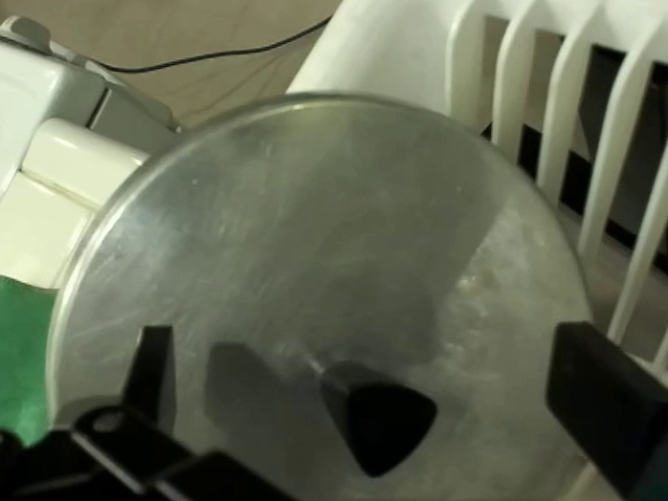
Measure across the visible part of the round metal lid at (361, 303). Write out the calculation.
Physical span ≈ 14.6 cm
Edge pixels: (64, 286), (588, 317)
Apparent span = √((588 − 64)² + (317 − 286)²) = 525 px
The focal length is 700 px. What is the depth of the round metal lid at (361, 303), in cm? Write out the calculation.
Distance = focal length × physical span / apparent span = 700 × 14.6 / 525 = 19.5 cm
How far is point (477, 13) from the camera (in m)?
0.192
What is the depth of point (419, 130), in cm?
18.6
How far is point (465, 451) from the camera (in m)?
0.196
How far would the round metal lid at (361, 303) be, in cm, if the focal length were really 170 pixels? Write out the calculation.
Distance = focal length × physical span / apparent span = 170 × 14.6 / 525 = 4.7 cm
